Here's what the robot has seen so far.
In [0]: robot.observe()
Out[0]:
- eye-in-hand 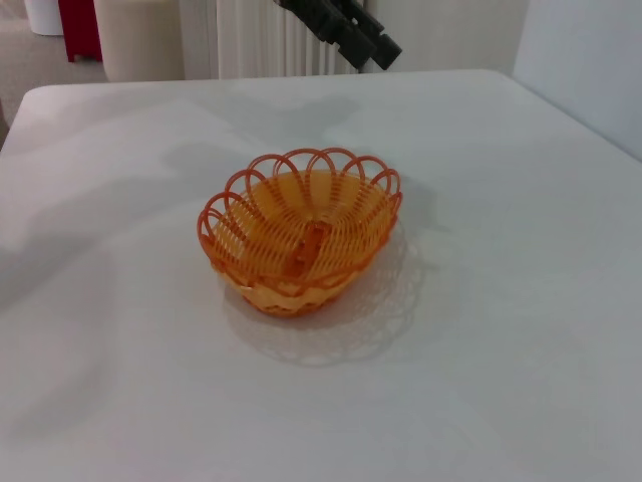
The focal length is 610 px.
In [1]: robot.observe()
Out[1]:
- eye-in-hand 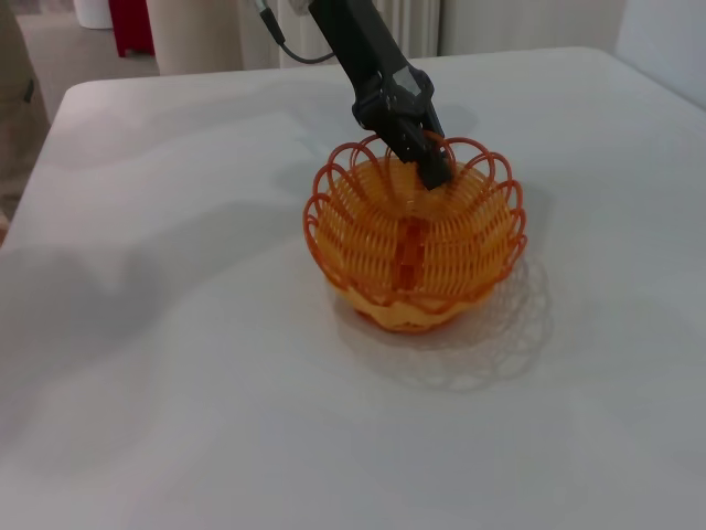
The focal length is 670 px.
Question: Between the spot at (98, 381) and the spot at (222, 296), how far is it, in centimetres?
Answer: The distance is about 8.3cm.

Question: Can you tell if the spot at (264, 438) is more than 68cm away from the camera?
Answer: nope

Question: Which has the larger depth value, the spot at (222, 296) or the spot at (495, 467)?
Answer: The spot at (222, 296) sits farther back.

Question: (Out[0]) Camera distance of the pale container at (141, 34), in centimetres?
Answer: It's roughly 172.6cm from the lens.

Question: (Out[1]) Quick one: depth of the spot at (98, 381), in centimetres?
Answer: I'd say 32.8cm.

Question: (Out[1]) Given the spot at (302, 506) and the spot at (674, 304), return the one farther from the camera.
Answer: The spot at (674, 304) lies farther out.

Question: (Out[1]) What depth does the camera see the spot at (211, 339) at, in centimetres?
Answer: Roughly 35.3cm from the viewpoint.

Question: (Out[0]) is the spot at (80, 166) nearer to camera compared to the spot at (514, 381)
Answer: nope

